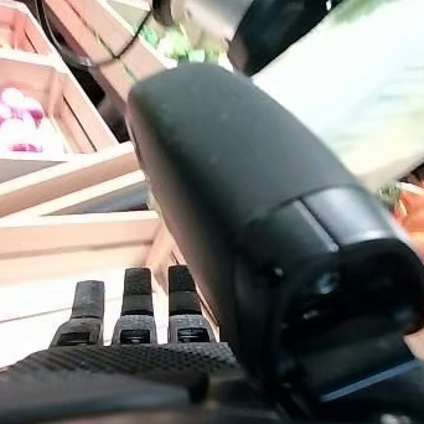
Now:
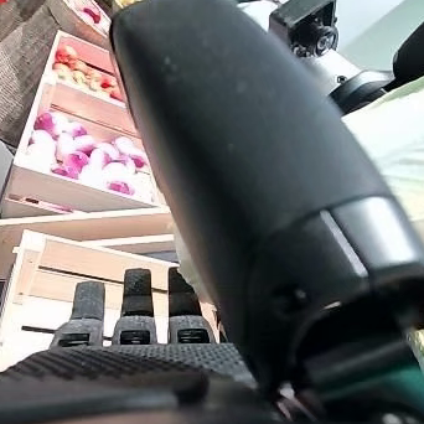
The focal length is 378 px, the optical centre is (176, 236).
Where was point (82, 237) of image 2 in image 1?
[0, 212]
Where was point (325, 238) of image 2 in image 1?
moved
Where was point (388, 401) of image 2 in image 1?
on the gripper
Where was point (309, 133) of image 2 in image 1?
moved
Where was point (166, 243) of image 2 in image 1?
[97, 197]
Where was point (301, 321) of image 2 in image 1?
on the gripper
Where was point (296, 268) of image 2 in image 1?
on the gripper
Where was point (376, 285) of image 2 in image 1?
on the gripper
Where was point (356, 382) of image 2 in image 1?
on the gripper
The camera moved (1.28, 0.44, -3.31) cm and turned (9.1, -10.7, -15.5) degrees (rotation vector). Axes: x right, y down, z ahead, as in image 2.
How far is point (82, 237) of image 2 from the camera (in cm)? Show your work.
Same point in image 1: (0, 212)
Lens distortion: small
With the camera's turn undone = (0, 212) rotated by (-9.1, 10.7, 15.5) degrees = (84, 237)
Shift in x = 84 - 82 = 2 px, too small to triangulate
Depth ≈ 62.2 cm
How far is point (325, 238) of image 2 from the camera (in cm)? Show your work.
Same point in image 1: it moved, so can't triangulate
Depth ≈ 5.2 cm
